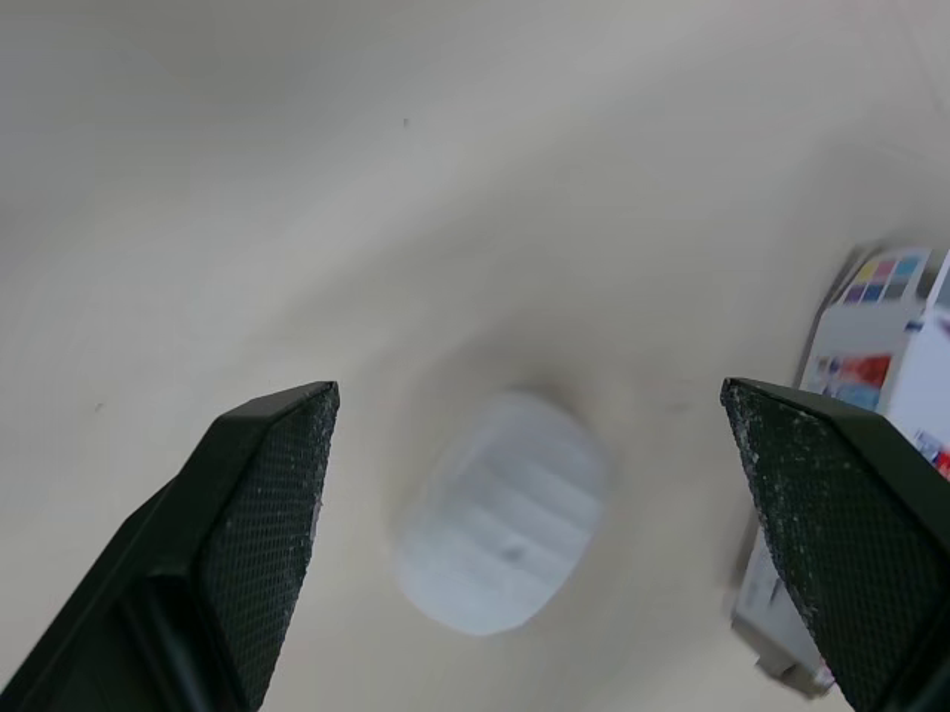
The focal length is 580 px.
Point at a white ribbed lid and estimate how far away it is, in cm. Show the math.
Pixel: (505, 512)
Opposite edges: (435, 470), (574, 570)
Size in pixels = sqrt((574 - 435)^2 + (570 - 470)^2) = 171 px
True size: about 4.3 cm
Depth = focal length * true size / size in pixels = 580 * 4.3 / 171 = 14.6 cm
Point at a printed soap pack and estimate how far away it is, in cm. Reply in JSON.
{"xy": [843, 350], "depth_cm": 16.2}
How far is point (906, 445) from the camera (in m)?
0.071
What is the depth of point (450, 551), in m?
0.142
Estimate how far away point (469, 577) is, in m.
0.143
